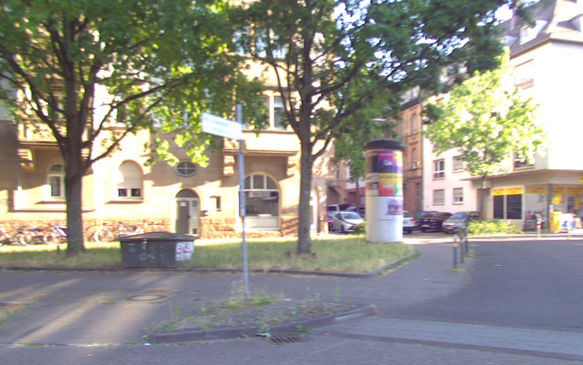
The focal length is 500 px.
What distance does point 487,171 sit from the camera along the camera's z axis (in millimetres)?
31430

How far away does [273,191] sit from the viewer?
27.8 m

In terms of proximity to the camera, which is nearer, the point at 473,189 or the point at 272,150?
the point at 272,150

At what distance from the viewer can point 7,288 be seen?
10.5m

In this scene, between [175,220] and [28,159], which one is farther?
[175,220]

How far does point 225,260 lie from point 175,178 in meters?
14.5

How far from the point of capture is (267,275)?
428 inches

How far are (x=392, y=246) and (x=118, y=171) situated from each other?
15288 mm

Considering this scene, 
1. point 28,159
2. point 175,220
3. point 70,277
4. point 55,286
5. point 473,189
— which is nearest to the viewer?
point 55,286

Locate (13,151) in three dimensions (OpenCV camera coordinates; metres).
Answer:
(-13.01, -1.34, 24.64)

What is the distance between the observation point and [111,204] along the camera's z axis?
84.1 feet

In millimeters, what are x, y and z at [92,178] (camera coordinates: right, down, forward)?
(-9649, -129, 25310)

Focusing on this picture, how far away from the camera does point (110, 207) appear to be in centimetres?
2568

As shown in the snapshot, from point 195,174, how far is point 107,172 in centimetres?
423

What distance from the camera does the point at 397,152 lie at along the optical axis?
18949 mm

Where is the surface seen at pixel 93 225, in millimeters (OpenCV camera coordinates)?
(-9642, 2092, 25150)

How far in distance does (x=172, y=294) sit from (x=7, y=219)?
61.8 ft

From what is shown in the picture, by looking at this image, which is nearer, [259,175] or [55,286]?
[55,286]

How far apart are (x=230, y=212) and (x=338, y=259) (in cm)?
1521

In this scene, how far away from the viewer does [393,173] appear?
18812 millimetres

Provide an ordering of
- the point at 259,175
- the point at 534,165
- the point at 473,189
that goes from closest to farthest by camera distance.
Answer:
the point at 259,175
the point at 534,165
the point at 473,189

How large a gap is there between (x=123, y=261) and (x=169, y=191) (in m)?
12.6

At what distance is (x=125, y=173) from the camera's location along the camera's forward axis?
26.1 m
